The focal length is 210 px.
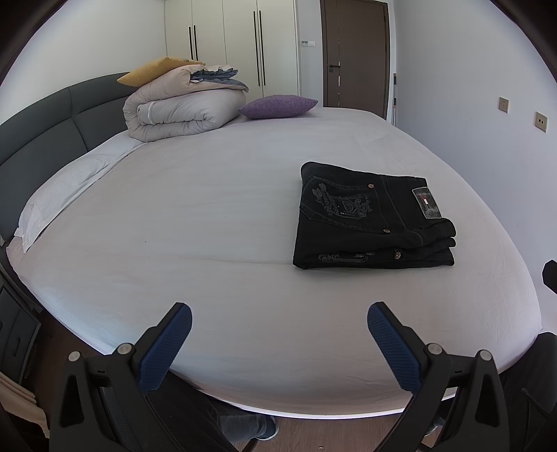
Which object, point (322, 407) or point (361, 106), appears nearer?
point (322, 407)

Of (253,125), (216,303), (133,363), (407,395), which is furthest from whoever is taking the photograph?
(253,125)

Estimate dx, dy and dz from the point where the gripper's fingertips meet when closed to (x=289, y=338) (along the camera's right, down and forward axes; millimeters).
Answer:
(10, 57, 55)

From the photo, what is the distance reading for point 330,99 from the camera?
7.386 ft

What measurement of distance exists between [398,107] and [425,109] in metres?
0.716

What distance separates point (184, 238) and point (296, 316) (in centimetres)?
20.6

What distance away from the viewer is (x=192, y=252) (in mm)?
281

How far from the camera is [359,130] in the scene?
72.7 cm

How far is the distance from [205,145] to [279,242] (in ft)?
1.969

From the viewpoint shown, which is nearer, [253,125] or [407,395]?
[407,395]

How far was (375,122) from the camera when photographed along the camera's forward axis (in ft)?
2.883

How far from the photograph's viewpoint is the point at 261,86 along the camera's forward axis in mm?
1853

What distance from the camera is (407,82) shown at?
5.238 feet

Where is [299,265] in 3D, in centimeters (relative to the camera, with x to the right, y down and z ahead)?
(2.4, 2.9, 24.5)

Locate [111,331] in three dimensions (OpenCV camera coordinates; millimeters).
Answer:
(-201, 111, 181)

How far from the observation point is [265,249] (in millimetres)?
277

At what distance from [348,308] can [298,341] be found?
0.062 meters

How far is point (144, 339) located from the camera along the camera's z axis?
71 mm

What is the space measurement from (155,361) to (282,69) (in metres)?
2.484

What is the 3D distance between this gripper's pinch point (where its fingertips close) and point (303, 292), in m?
0.099

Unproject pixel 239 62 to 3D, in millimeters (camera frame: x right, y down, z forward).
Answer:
(-410, -1867, 1650)

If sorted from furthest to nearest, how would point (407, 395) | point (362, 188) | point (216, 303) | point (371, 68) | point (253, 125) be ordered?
point (371, 68) > point (253, 125) > point (362, 188) > point (216, 303) > point (407, 395)

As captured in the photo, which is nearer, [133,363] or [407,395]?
[133,363]

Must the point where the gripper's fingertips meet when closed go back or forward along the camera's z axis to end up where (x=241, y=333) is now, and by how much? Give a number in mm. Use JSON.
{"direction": "forward", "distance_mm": 60}

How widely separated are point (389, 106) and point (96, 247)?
10.197 feet

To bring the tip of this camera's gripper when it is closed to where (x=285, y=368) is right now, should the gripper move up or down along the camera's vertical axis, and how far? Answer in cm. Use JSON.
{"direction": "down", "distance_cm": 7.8}

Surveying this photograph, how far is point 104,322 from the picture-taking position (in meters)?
0.189
